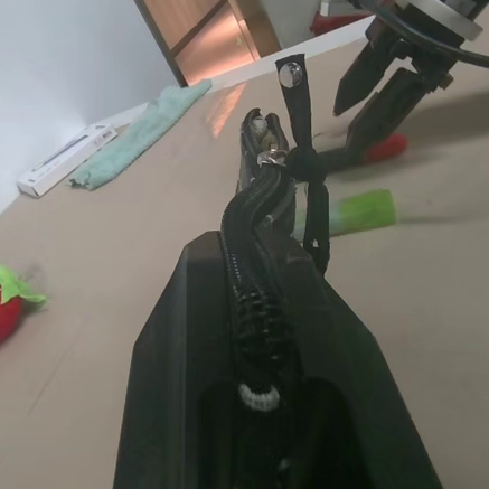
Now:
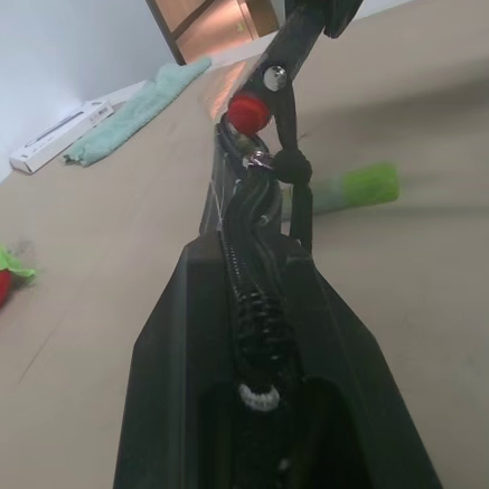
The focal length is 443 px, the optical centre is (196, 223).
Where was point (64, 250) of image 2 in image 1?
[73, 275]
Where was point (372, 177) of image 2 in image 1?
[369, 202]
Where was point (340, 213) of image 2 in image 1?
[340, 237]
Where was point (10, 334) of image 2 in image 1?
[23, 359]
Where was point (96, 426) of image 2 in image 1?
[110, 451]
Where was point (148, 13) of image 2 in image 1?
[148, 36]
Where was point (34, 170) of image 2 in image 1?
[40, 194]
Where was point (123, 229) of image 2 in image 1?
[130, 254]
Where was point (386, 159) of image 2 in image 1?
[383, 183]
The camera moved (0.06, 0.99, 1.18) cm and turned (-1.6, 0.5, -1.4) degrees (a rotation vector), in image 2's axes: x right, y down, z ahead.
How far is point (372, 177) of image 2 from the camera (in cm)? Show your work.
Same point in image 1: (369, 202)
Lens distortion: small
Without the rotation = (369, 202) rotated by (1.6, -0.5, 1.4) degrees = (365, 194)
Disparity in y = 194 - 177 = 17 px
Pixels from centre = 194 - 223 = -29 px
Depth = (focal length * move down - pixels from centre * move ahead) / disparity = (443 * 0.99 - (-29) * 1.18) / 17 = (438.57 - (-34.22)) / 17 = 472.79 / 17 = 27.8 cm
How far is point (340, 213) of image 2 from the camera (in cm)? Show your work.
Same point in image 1: (340, 237)
Lens distortion: small
Without the rotation = (340, 237) rotated by (1.6, -0.5, 1.4) degrees = (335, 228)
Disparity in y = 228 - 213 = 15 px
Pixels from centre = 228 - 223 = 5 px
Depth = (focal length * move down - pixels from centre * move ahead) / disparity = (443 * 0.99 - 5 * 1.18) / 15 = (438.57 - 5.9) / 15 = 432.67 / 15 = 28.8 cm
